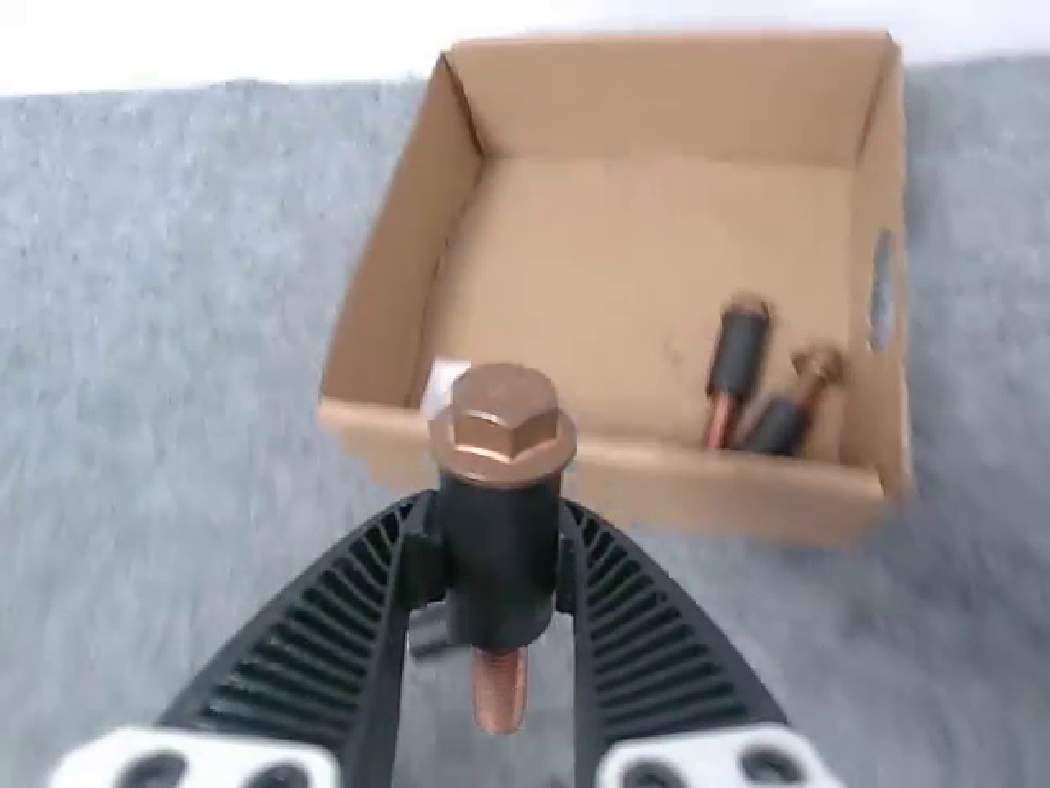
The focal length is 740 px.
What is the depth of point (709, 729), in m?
0.08
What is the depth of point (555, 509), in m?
0.11
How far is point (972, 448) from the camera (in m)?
0.28
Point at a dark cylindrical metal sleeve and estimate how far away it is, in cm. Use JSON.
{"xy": [501, 532], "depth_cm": 10.7}
